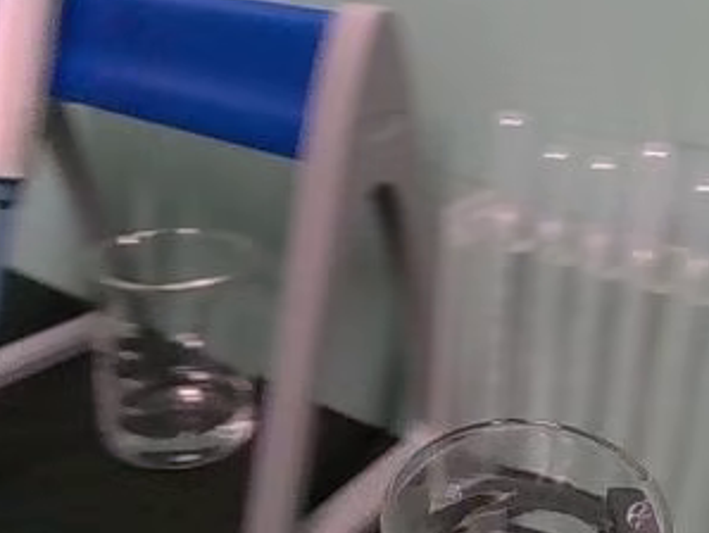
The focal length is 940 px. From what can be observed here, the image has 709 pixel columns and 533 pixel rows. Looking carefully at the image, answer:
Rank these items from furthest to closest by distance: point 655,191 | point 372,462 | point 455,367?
point 372,462
point 455,367
point 655,191

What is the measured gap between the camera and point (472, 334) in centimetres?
45.4

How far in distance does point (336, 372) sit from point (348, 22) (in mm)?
275

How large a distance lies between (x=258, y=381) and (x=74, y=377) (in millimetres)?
122

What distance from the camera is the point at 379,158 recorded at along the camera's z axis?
0.429 metres

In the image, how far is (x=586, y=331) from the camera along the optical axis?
46.7 centimetres

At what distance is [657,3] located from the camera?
0.405 metres

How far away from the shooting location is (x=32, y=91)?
0.518 meters

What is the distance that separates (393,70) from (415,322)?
0.149 metres

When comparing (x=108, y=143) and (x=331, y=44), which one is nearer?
(x=331, y=44)

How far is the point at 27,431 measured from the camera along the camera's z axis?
0.595 meters

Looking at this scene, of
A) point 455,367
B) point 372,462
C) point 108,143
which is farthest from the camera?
point 108,143

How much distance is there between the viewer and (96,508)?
526mm

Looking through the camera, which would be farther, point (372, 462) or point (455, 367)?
point (372, 462)

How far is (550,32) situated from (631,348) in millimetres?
161

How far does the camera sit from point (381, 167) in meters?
0.433

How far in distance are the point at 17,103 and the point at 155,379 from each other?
0.166 metres

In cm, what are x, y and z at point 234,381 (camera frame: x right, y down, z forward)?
(-7.0, 6.9, 58.4)

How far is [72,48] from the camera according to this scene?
1.699 feet

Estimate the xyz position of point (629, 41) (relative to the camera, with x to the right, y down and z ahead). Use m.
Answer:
(0.128, -0.105, 0.419)

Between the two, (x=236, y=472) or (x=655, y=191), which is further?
(x=236, y=472)

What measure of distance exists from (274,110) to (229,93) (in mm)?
29

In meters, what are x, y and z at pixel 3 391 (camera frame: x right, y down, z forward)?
(-0.223, 0.080, 0.638)
